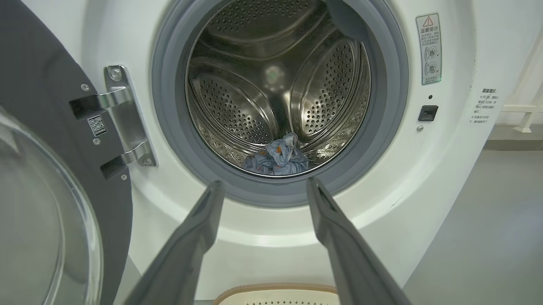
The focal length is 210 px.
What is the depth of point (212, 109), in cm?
63.6
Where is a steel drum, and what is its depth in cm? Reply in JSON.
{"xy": [275, 84], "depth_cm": 60.0}
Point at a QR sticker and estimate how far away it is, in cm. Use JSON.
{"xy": [96, 126], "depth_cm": 21.6}
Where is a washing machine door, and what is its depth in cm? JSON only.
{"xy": [37, 84], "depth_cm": 15.8}
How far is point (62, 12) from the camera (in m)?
0.195
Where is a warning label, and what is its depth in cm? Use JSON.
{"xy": [429, 49], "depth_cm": 24.2}
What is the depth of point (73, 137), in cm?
19.1
